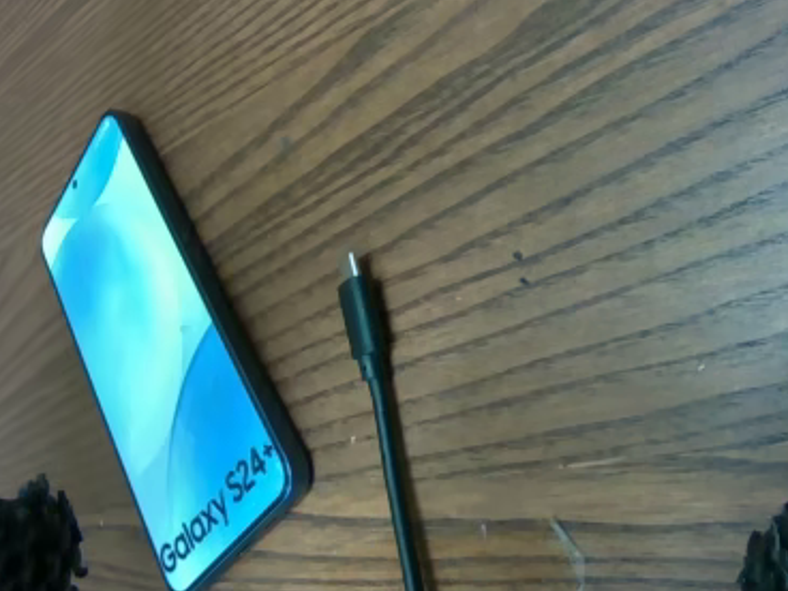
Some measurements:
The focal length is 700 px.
1. Lateral shift needed to align the end effector with the phone at pixel 198,422? No need to be exact. Say it as you would aloud.
left seventy-two millimetres
2. What's the distance from my viewpoint to the phone at pixel 198,422? No need to be exact. Say it as you would aloud.
two hundred twelve millimetres
